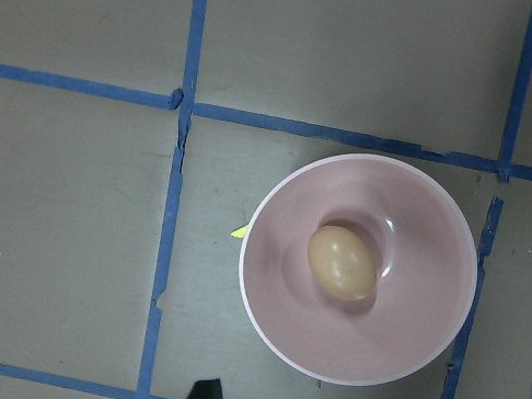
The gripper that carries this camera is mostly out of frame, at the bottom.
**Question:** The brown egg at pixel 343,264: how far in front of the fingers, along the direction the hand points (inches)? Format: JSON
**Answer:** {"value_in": 7.5}

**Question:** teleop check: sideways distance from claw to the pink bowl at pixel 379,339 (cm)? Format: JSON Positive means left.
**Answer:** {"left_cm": -1.9}

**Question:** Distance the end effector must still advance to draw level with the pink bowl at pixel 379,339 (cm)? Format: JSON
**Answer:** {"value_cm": 19.6}

